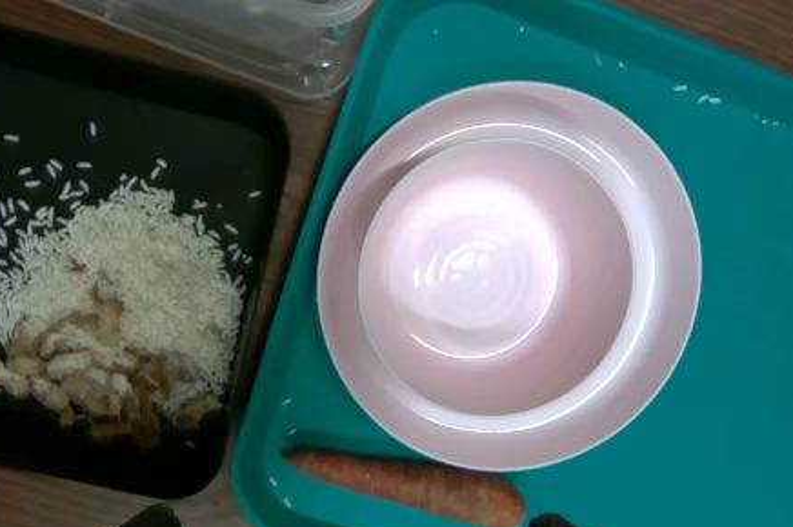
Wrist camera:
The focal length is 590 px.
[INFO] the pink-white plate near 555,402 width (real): 7 inches.
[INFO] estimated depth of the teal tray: 13 inches.
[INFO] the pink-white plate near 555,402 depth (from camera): 12 inches.
